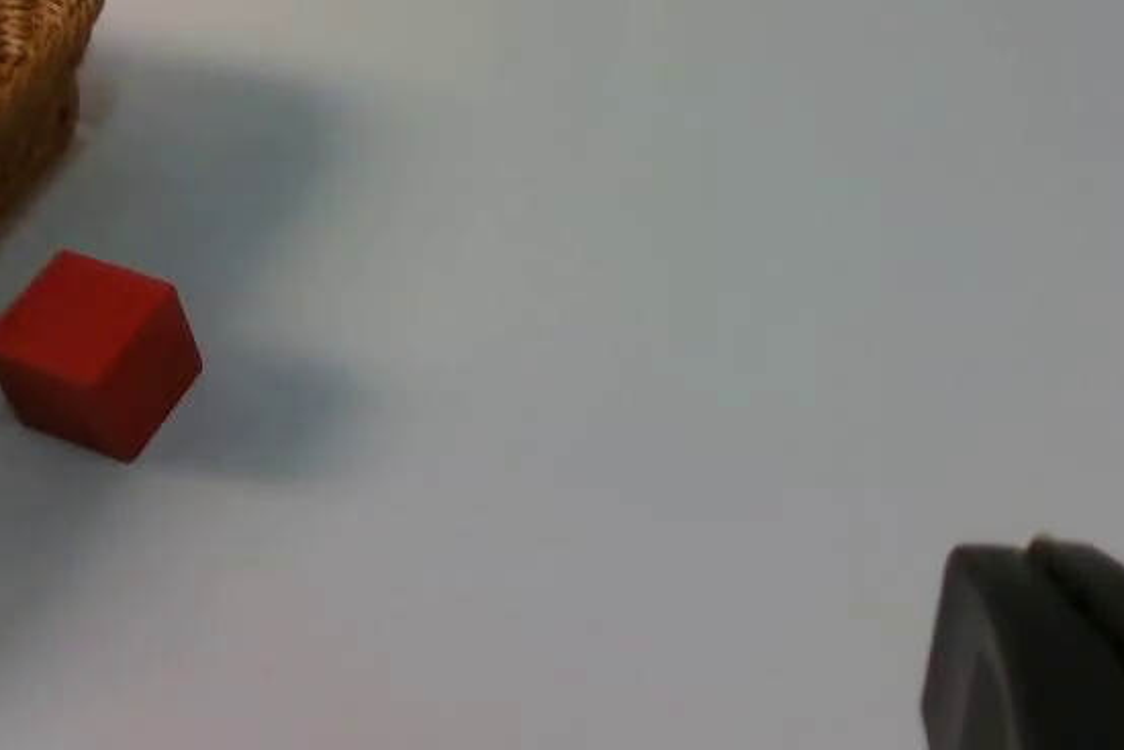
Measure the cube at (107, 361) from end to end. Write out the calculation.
Actual size ≈ 6.8 cm
Opposite edges: (19, 295), (172, 410)
Size in the image = √((172 - 19)² + (410 - 295)²) = 191 px
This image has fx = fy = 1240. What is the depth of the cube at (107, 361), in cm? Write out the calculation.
Distance from the camera = focal length · actual size / size in the image = 1240 · 6.8 / 191 = 44.1 cm
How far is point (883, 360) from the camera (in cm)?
48.2
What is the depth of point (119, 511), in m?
0.447
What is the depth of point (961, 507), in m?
0.437
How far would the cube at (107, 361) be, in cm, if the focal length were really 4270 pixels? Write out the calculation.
Distance from the camera = focal length · actual size / size in the image = 4270 · 6.8 / 191 = 152.0 cm
